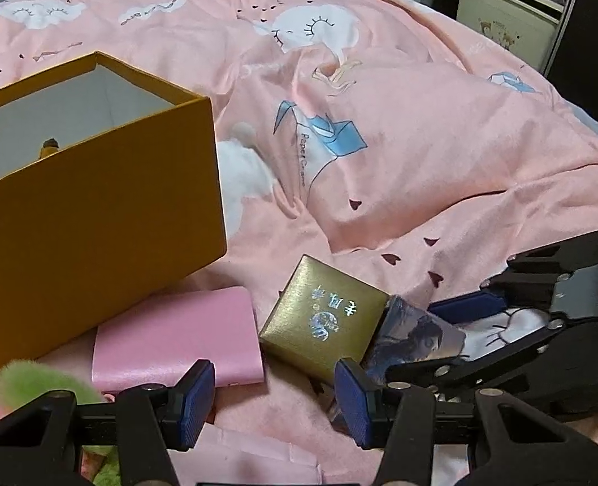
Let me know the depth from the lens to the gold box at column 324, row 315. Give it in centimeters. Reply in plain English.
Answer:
From the viewpoint of this photo, the gold box at column 324, row 315 is 23.8 centimeters away.
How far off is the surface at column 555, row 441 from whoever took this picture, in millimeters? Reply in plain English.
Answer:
The surface at column 555, row 441 has a depth from the camera of 67 millimeters.
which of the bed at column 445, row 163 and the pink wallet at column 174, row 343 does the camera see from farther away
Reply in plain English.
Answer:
Between the bed at column 445, row 163 and the pink wallet at column 174, row 343, the one lying at greater depth is the bed.
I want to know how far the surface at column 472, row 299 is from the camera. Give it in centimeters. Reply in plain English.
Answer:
In camera coordinates, the surface at column 472, row 299 has a depth of 25.1 centimeters.
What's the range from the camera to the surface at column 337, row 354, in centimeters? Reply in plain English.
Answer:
In this image, the depth of the surface at column 337, row 354 is roughly 22.8 centimeters.
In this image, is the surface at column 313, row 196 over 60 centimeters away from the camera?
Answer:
nope
